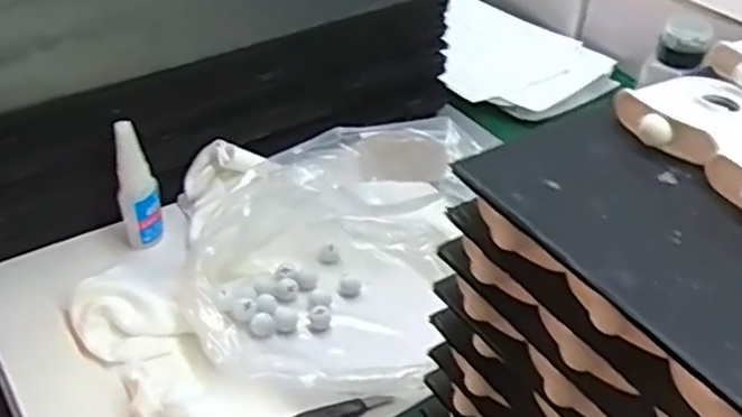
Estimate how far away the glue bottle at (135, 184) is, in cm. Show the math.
Opposite edges: (128, 120), (146, 248)
Actual size ≈ 9.9 cm
Apparent size = √((146 - 128)² + (248 - 120)²) = 129 px
Focal length ≈ 760 px
Distance from the camera = focal length · actual size / apparent size = 760 · 9.9 / 129 = 58.3 cm
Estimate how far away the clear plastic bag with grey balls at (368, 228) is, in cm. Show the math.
Opposite edges: (179, 196), (474, 194)
Actual size ≈ 21.5 cm
Apparent size = √((474 - 179)² + (196 - 194)²) = 295 px
Distance from the camera = focal length · actual size / apparent size = 760 · 21.5 / 295 = 55.4 cm
